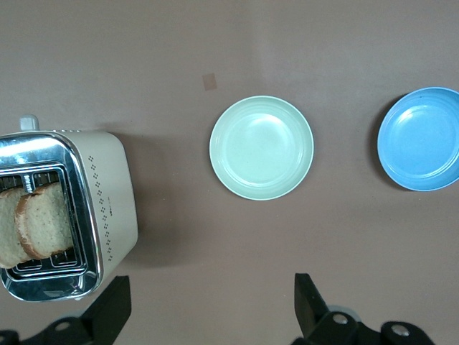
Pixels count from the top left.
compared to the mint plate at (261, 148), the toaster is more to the left in this shot.
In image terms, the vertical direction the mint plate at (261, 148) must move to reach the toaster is down.
